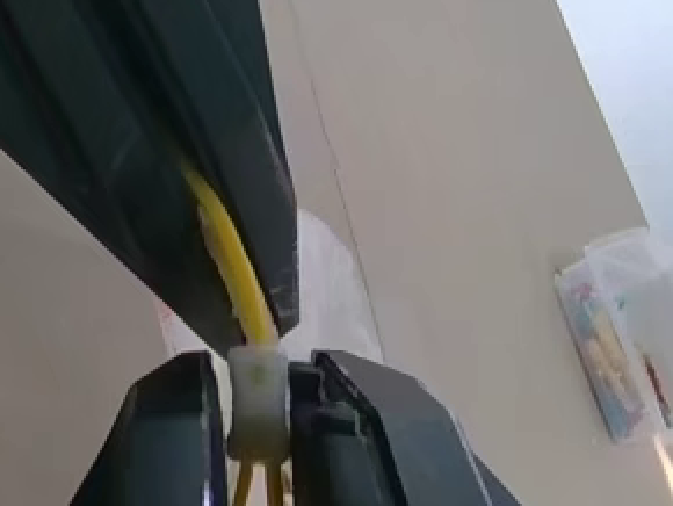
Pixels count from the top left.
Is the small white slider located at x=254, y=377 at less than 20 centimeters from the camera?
yes
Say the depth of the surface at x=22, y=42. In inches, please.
4.0 inches
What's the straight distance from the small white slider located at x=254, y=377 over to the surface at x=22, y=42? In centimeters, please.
4.6 centimeters
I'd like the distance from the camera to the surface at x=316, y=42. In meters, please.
0.407 meters
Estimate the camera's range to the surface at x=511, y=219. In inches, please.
20.0 inches
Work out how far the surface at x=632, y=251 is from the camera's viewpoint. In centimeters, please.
50.9 centimeters
